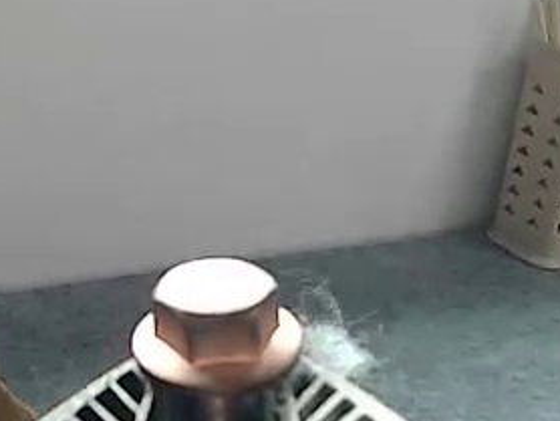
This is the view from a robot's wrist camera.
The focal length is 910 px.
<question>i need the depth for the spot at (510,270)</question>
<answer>672 millimeters.</answer>
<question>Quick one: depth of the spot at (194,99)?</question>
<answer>541 millimeters.</answer>
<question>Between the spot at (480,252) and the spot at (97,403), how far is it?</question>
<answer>603 millimeters.</answer>
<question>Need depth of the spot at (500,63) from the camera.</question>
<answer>658 millimeters.</answer>
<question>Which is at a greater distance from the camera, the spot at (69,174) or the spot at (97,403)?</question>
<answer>The spot at (69,174).</answer>
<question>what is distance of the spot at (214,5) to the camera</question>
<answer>521 millimeters.</answer>
